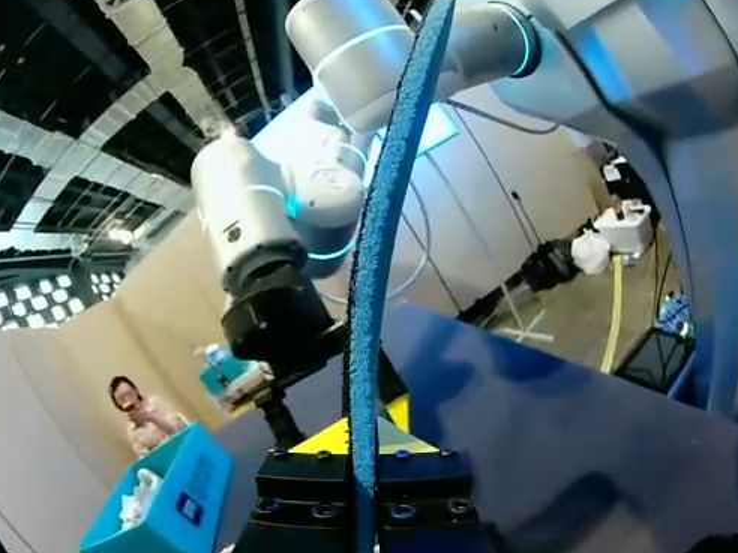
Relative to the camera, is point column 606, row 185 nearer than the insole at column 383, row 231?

no

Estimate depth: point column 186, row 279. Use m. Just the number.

2.22

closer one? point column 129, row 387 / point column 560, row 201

point column 129, row 387

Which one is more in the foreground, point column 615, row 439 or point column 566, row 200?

point column 615, row 439

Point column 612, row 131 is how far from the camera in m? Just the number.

0.34

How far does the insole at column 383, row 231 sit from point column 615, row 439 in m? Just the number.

0.33

